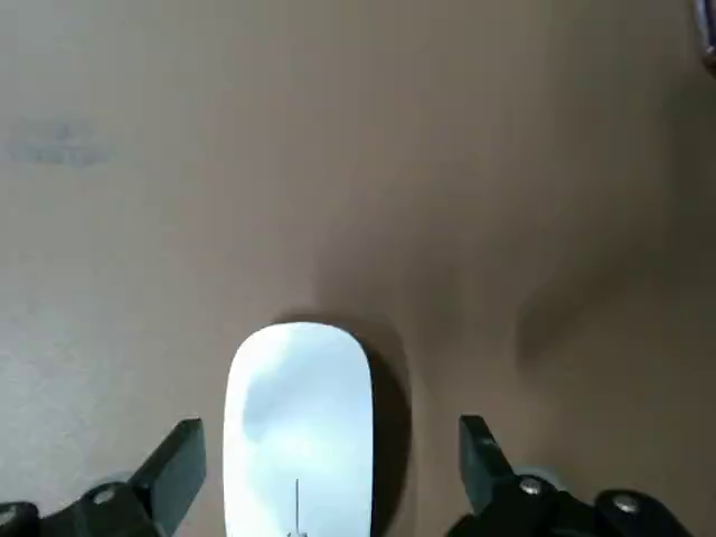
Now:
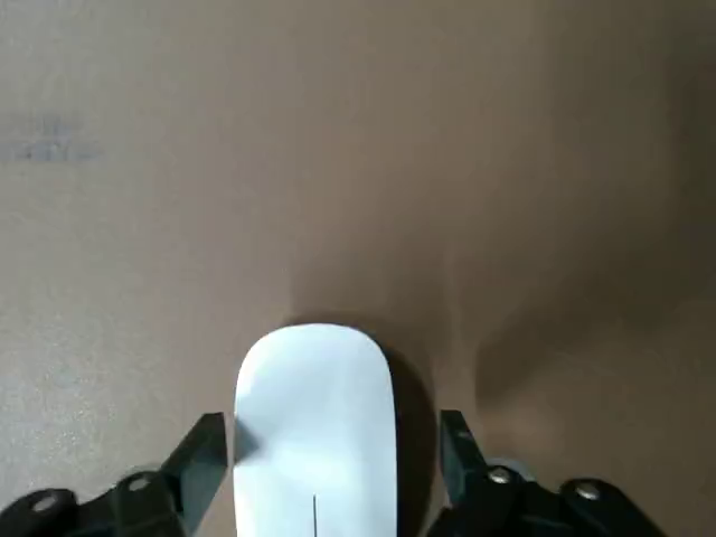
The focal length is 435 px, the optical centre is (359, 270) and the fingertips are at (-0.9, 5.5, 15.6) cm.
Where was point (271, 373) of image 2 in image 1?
[260, 368]
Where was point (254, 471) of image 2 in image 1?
[240, 462]
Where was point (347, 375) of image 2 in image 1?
[330, 370]
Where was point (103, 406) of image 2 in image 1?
[90, 407]
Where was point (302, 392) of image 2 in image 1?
[288, 385]
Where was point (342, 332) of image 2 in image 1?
[328, 331]
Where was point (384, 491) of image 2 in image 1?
[361, 480]
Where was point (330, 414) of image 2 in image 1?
[313, 407]
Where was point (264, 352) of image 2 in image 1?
[254, 349]
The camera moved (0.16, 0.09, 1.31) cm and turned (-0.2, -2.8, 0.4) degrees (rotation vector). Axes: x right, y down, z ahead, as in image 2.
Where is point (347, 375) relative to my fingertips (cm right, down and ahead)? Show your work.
Same point in image 1: (330, 370)
Lens distortion: small
Corrected for the turn = (330, 370) rotated by (0.2, 2.8, -0.4) degrees = (352, 368)
Shift in y = 368 - 375 = -7 px, too small to triangulate
Depth ≈ 15.1 cm
Right of the camera = (x - centre x) · depth / focal length = (347 - 359) · 15.1 / 435 = -0.4 cm
Down from the camera = (y - centre y) · depth / focal length = (375 - 270) · 15.1 / 435 = 3.6 cm
From the fingertips = (right, down, depth) - fingertips = (-0.4, 3.6, 15.1) - (-0.9, 5.5, 15.6) = (0.5, -1.9, -0.5) cm
Is that point where the fingertips would close? no
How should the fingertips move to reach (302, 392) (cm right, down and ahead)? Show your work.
Same point in image 1: (288, 385)
Lens distortion: small
Corrected for the turn = (288, 385) rotated by (0.2, 2.8, -0.4) degrees = (311, 383)
Shift in x = 311 - 302 = 9 px, too small to triangulate
Depth ≈ 15.0 cm
Right of the camera = (x - centre x) · depth / focal length = (302 - 359) · 15.0 / 435 = -2.0 cm
Down from the camera = (y - centre y) · depth / focal length = (392 - 270) · 15.0 / 435 = 4.2 cm
From the fingertips = (right, down, depth) - fingertips = (-2.0, 4.2, 15.0) - (-0.9, 5.5, 15.6) = (-1.1, -1.3, -0.6) cm
Is that point where the fingertips would close? maybe
